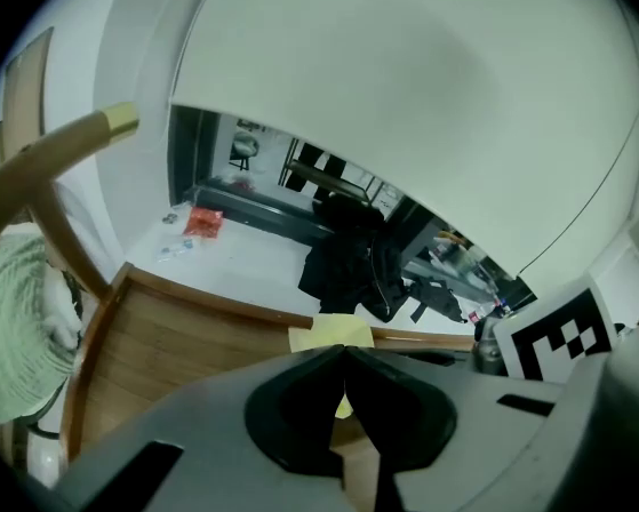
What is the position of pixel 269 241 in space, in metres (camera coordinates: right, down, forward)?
(-0.182, -0.052, 0.620)

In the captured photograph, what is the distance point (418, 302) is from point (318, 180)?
998 millimetres

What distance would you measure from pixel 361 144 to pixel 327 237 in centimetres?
34.5

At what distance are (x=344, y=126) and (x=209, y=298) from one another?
1.356 feet

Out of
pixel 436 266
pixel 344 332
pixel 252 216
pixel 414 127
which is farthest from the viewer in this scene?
pixel 436 266

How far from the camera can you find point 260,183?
877 millimetres

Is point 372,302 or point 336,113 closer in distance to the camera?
point 336,113

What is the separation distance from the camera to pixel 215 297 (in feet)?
0.446

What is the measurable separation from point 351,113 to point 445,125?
0.765 feet

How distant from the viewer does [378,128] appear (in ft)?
1.092

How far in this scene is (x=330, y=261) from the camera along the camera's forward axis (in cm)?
54.5

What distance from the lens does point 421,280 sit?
768 mm

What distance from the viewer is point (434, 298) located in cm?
71.6

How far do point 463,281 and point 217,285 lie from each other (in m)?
1.487

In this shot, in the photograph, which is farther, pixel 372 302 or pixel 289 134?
pixel 372 302

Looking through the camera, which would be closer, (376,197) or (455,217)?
(455,217)

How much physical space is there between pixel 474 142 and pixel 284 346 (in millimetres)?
610

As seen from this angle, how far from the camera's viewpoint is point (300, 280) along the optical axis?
0.556 meters

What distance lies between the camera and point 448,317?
72.4cm

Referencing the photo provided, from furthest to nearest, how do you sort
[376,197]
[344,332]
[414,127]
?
1. [376,197]
2. [414,127]
3. [344,332]

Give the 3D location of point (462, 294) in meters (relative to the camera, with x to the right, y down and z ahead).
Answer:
(1.025, 0.273, 0.982)

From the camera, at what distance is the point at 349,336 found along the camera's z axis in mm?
154

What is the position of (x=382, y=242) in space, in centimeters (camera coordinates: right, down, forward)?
(22.5, -4.9, 59.4)
